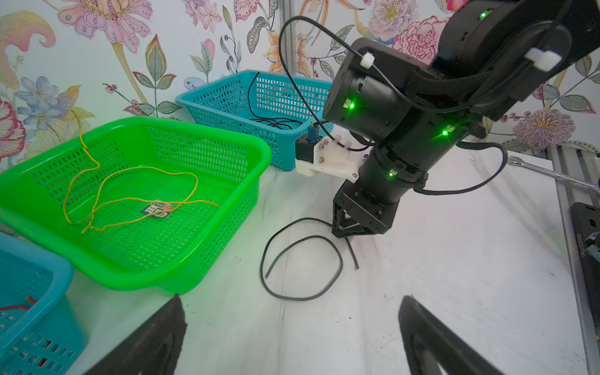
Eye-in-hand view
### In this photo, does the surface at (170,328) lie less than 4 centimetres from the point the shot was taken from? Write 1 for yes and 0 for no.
0

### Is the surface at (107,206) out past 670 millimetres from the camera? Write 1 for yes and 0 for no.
0

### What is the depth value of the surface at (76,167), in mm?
Roughly 382 millimetres from the viewpoint.

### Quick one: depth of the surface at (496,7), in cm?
The surface at (496,7) sits about 14.9 centimetres away.

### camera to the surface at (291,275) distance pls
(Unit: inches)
11.6 inches, roughly.

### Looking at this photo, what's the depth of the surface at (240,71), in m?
Maybe 0.631 metres.

